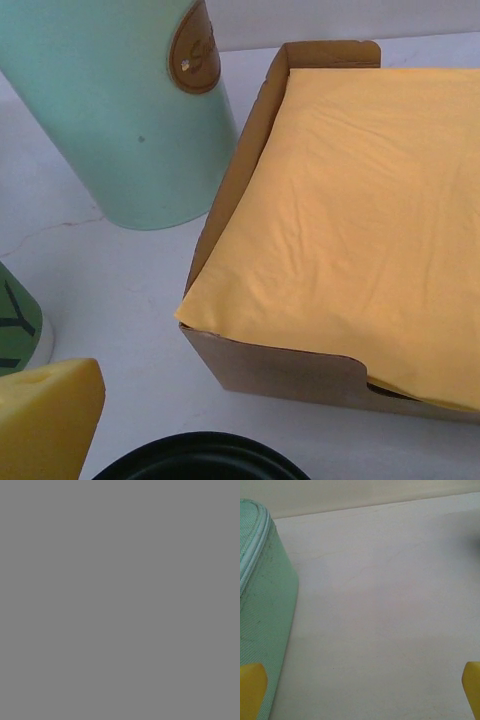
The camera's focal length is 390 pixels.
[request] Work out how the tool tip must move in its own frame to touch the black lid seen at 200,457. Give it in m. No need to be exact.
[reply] 0.03 metres left, 0.03 metres down and 0.00 metres forward
